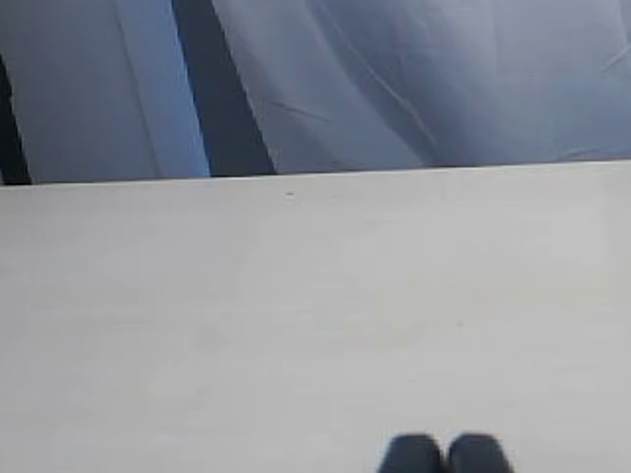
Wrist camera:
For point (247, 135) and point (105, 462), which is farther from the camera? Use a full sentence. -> Of point (247, 135) and point (105, 462), the more remote from the camera is point (247, 135).
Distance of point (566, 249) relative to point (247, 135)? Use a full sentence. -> Point (566, 249) lies at a distance from point (247, 135) of about 0.527 m.
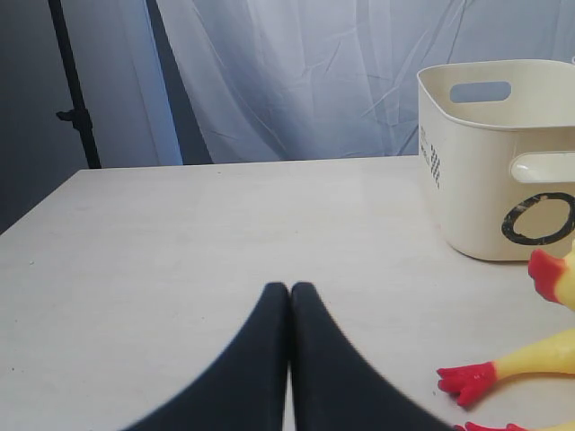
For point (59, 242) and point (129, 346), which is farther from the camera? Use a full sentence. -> Of point (59, 242) and point (129, 346), the more remote from the camera is point (59, 242).
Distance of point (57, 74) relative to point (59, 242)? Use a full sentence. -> Point (57, 74) lies at a distance from point (59, 242) of about 0.674 m.
